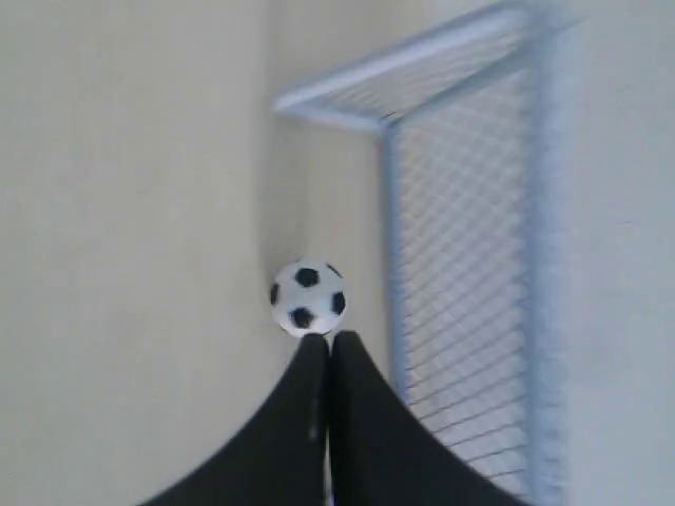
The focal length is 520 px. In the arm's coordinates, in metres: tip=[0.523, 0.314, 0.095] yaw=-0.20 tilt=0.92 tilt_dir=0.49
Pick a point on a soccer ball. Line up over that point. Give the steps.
Soccer ball: at (307, 298)
Spot straight below the gripper: (138, 350)
Offset right in the picture ≈ 0.051 m
Offset up in the picture ≈ 0.020 m
Picture right, in the arm's axes = (cos(yaw), sin(yaw)) = (cos(-0.20), sin(-0.20)) = (0.980, -0.199)
Picture up, in the arm's axes = (-sin(yaw), cos(yaw)) = (0.199, 0.980)
Move = offset right * picture right + offset up * picture up = 0.051 * (0.980, -0.199) + 0.020 * (0.199, 0.980) = (0.054, 0.009) m
Target = tip + move = (0.523, 0.314) + (0.054, 0.009) = (0.577, 0.323) m
Length of the move = sqrt(0.054^2 + 0.009^2) = 0.055 m
Lined up to begin with (within 0.02 m)? 0.055 >= 0.02, so no
